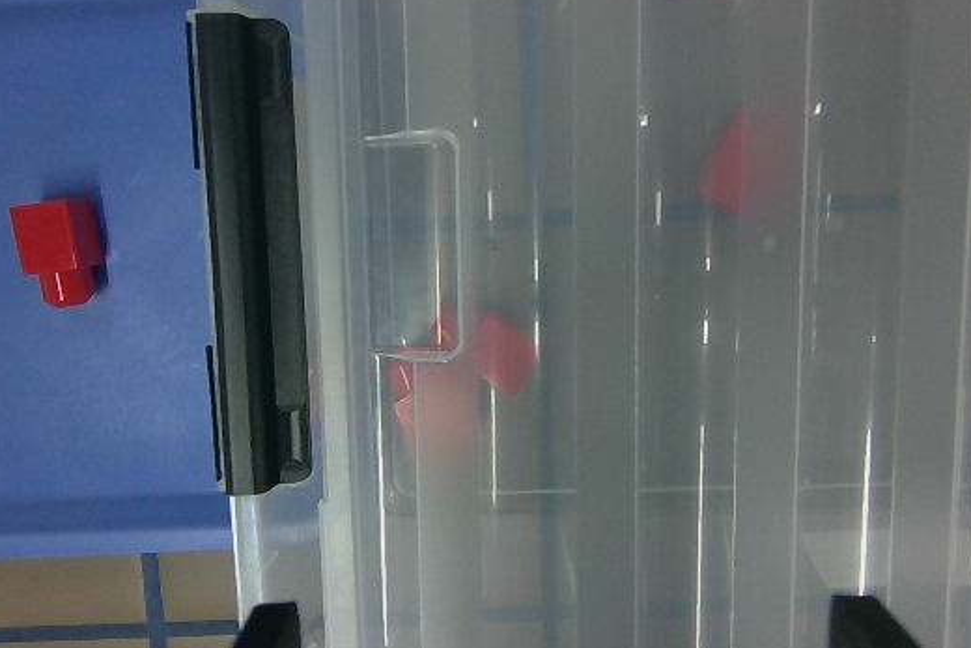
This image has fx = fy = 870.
Q: Compared with the bar, does the tray block at <58, 243> need the focus ring turned more toward infinity?
A: yes
Q: Packing a shelf left to right in the order shown in the photo, does the bar go in before or after the tray block at <58, 243>?
A: after
Q: If you flipped this picture across its horizontal axis, on which side of the bar would the tray block at <58, 243> be: right or left?
A: left
Q: Suppose you list the objects from nearest to farthest relative to the camera. Is the tray block at <58, 243> listed earlier than the bar?
A: no
